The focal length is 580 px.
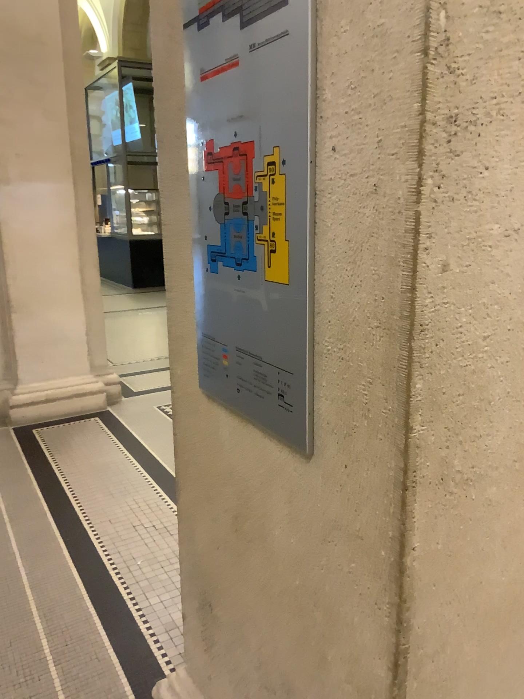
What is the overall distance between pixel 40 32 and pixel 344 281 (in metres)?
4.13

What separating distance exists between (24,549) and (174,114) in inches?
89.5

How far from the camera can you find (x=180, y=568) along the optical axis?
1631 millimetres

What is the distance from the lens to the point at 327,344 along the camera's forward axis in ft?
2.85

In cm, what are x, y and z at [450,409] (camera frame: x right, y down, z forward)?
(26, 9, 79)

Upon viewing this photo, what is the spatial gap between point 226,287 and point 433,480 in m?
0.52

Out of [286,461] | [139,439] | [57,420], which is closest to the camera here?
[286,461]

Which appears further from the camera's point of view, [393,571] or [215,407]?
[215,407]

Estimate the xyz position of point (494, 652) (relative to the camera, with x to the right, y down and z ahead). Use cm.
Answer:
(39, 52, 97)

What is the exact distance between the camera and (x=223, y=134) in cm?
104

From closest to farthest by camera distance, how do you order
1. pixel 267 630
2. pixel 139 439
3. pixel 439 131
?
pixel 439 131
pixel 267 630
pixel 139 439

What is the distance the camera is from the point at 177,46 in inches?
47.0

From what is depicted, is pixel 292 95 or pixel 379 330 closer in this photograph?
pixel 379 330

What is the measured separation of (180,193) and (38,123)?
334 centimetres

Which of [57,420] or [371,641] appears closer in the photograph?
[371,641]

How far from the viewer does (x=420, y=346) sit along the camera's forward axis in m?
0.73

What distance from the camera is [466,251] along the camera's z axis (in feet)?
2.43

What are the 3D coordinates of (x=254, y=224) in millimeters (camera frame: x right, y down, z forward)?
(-12, -201, 991)

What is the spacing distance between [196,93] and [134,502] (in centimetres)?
252

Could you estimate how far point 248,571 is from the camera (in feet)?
4.02

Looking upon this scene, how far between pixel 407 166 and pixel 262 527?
0.75 m

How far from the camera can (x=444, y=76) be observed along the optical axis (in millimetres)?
666

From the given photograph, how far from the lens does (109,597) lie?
7.79ft
